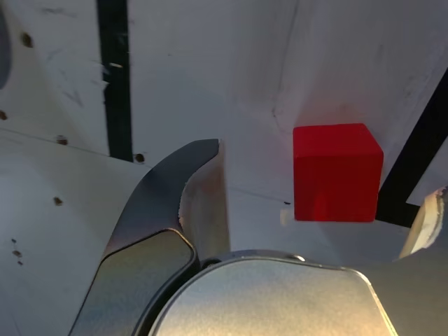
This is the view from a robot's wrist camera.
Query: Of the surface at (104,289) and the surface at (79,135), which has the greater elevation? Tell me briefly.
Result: Of the surface at (104,289) and the surface at (79,135), the surface at (104,289) is higher.
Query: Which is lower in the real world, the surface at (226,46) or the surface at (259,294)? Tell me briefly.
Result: The one that's lower is the surface at (226,46).
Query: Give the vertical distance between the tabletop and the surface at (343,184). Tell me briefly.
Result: Relative to the tabletop, the height of the surface at (343,184) is 4.6cm.
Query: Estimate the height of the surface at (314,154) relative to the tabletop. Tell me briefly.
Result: The surface at (314,154) is 4.4cm above the tabletop.
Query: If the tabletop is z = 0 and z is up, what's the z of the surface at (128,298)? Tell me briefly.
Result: Measured up from the tabletop, the surface at (128,298) is at 12.8cm.
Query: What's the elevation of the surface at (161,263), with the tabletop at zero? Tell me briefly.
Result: Measured up from the tabletop, the surface at (161,263) is at 11.9cm.
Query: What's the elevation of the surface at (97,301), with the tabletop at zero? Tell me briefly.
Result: The surface at (97,301) is 13.0cm above the tabletop.
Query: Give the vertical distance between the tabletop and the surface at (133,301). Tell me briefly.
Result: Measured up from the tabletop, the surface at (133,301) is at 12.9cm.
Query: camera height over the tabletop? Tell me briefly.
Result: The camera is 16.1cm above the tabletop.
